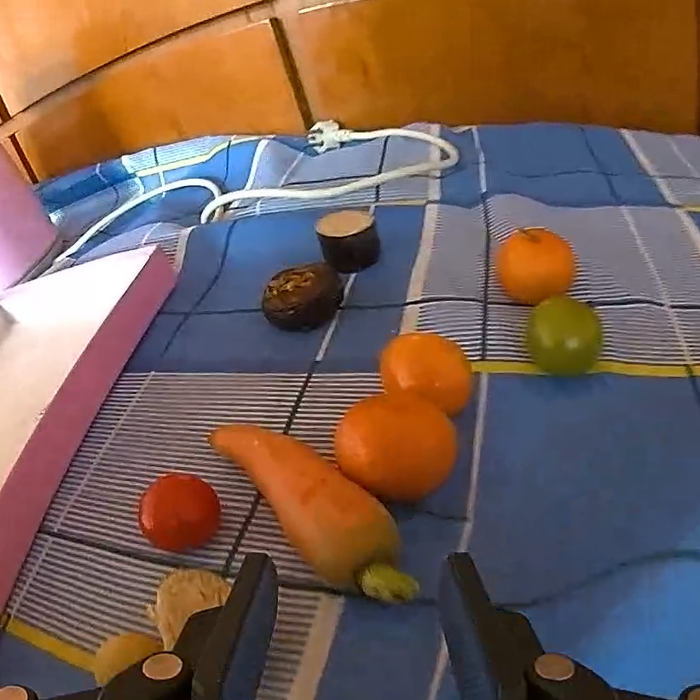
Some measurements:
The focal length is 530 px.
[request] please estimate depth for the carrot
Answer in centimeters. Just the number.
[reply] 15.3
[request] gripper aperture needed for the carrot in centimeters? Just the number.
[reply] 2.7
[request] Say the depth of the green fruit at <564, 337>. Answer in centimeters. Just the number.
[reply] 19.5
